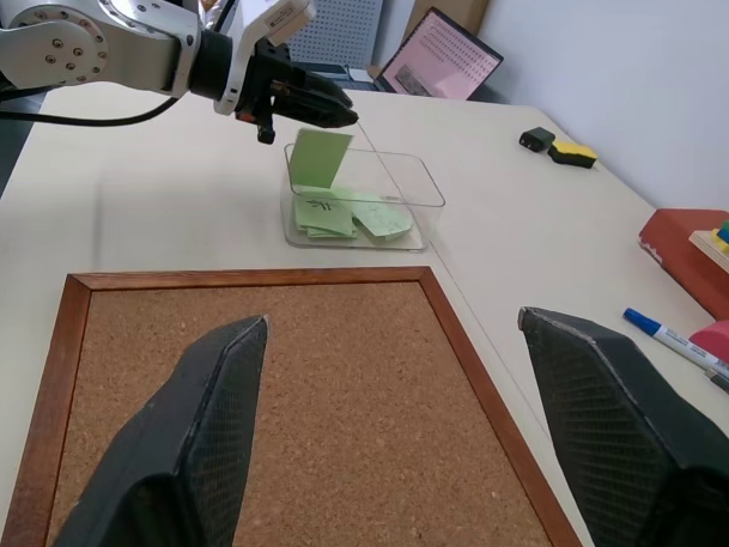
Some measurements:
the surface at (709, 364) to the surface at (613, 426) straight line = 47.0 cm
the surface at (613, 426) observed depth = 6.9 cm
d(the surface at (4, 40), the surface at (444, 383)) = 34.7 cm
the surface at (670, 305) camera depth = 51.0 cm
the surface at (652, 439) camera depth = 6.2 cm
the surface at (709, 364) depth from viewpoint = 44.0 cm
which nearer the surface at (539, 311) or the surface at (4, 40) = the surface at (539, 311)
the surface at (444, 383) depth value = 33.7 cm
